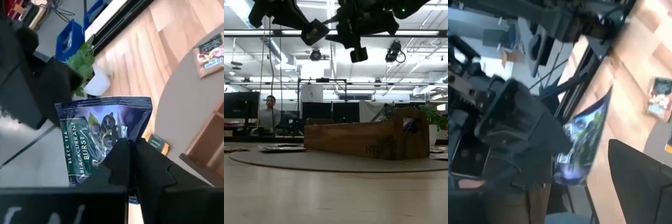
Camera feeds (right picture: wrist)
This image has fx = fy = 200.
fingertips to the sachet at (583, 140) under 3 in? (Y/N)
Y

